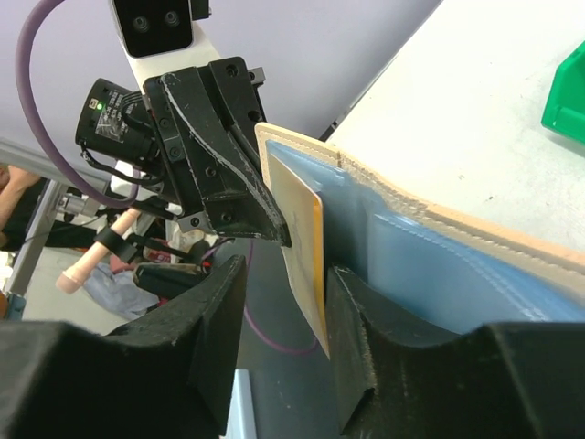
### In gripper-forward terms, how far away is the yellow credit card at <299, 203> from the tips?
12 mm

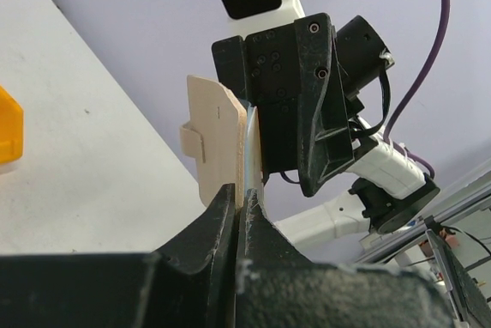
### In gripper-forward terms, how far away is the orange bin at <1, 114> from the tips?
222 mm

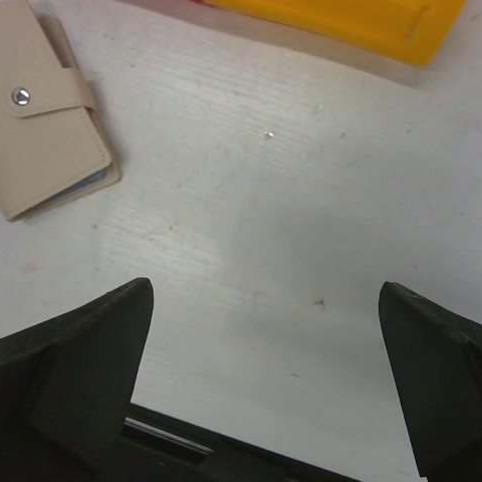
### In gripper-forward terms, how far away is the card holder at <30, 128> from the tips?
109 mm

